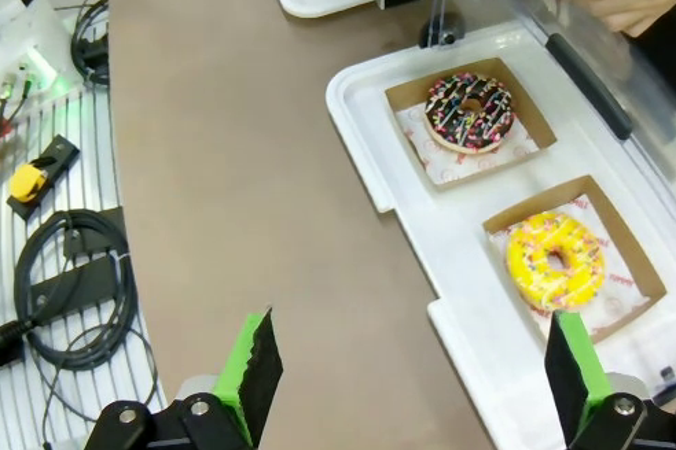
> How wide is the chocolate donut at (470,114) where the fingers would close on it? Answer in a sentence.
The width across the chocolate donut at (470,114) works out to 8.9 centimetres.
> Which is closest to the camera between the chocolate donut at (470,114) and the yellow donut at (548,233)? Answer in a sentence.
Looking at the chocolate donut at (470,114) and the yellow donut at (548,233), the camera sits closer to the yellow donut.
